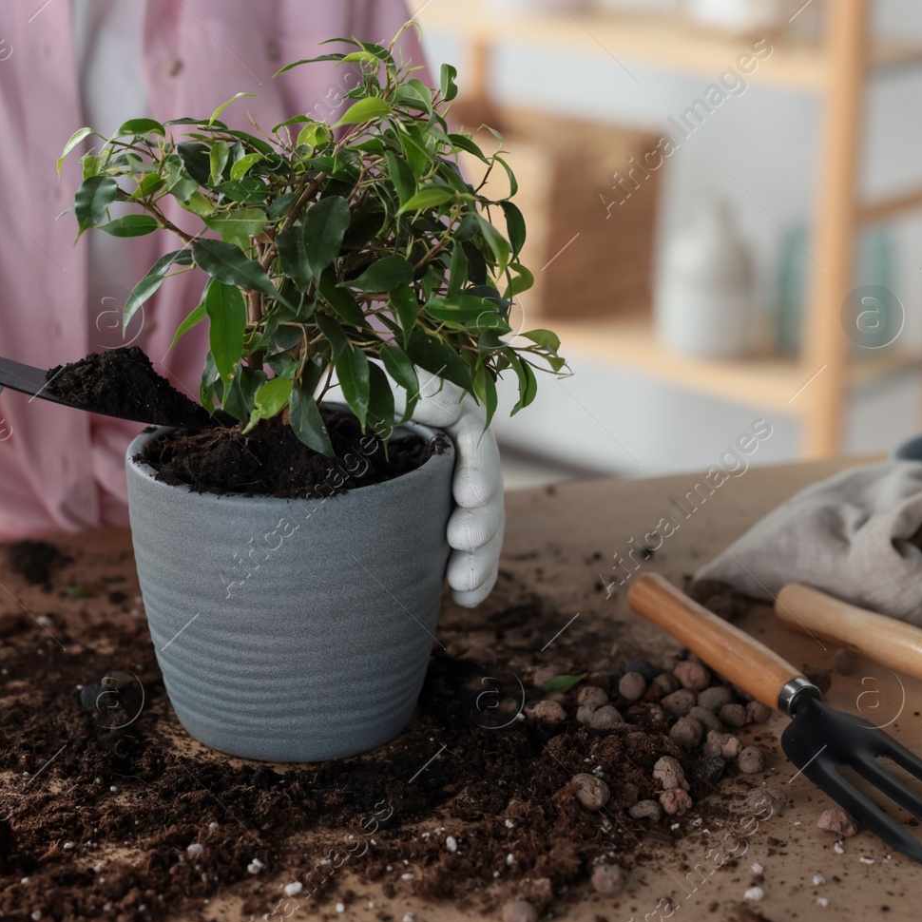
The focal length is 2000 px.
the gray ceramic pot near column 292, row 607 breadth	0.12 m
the white bottle near column 705, row 289 breadth	0.09 m
longest extent of the white bottle near column 705, row 289	0.15 m
the wicker basket-the garden rake tool near column 818, row 727 closer to camera	the garden rake tool
more distant of the white bottle near column 705, row 289 / the gray ceramic pot near column 292, row 607	the white bottle
